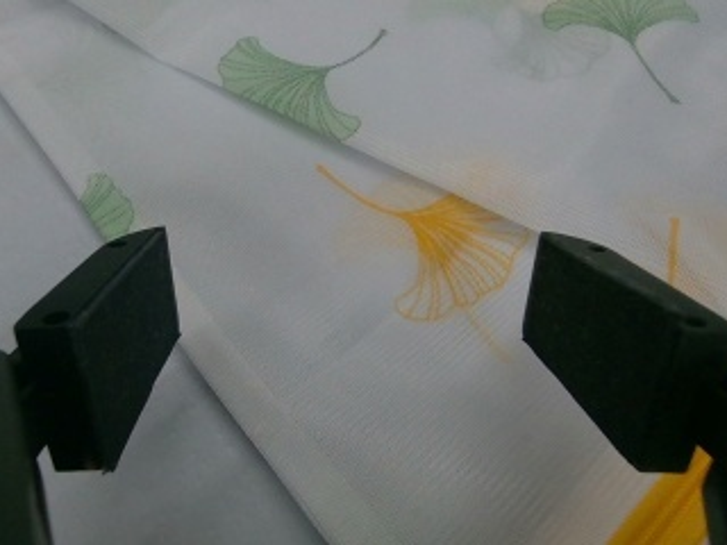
Query: Find the depth of point <326, 160>.
Result: Approximately 14.8 centimetres
Query: Tell me the distance between the camera and point <523, 110>.
Result: Approximately 16.4 centimetres
Query: I'd like to know which is nearer the camera: point <482, 471> or point <287, 153>.
Result: Point <482, 471>
Query: Out of point <669, 166> and point <326, 339>, which is closer in?
Result: Point <326, 339>
Query: Tell me how far it is between point <326, 339> and point <287, 153>.
Result: Approximately 6.0 centimetres
Query: Quick sanity check: point <396, 487> more than 20 centimetres out from the camera? (yes/no)
Result: No
Query: How far is it from point <326, 160> over to point <669, 166>?
Result: Approximately 10.5 centimetres
